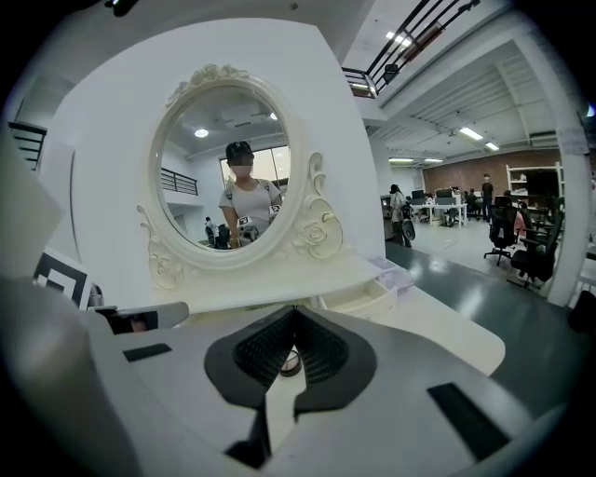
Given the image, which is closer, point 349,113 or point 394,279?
point 394,279

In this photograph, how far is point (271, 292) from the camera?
1.039 ft

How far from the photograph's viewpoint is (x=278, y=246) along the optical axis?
0.40 metres

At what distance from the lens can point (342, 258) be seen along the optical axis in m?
0.41

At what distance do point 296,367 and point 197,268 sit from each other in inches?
14.93

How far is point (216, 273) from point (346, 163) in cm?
53.4

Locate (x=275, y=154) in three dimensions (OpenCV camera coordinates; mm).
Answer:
(-64, -244, 379)

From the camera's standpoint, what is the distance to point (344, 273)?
332mm

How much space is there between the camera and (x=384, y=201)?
312.9cm

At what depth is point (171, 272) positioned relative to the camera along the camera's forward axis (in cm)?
36.5

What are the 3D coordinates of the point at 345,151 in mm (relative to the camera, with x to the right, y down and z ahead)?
(157, -278, 405)

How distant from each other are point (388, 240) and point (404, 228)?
19.57 inches

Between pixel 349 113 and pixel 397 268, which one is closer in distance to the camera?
pixel 397 268

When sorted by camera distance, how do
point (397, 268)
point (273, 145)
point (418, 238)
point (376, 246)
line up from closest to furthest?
point (397, 268) → point (273, 145) → point (376, 246) → point (418, 238)

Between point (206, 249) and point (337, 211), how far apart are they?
0.43 m

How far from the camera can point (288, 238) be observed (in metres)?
0.40

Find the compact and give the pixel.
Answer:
(291, 364)

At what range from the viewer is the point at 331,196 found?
0.42 meters
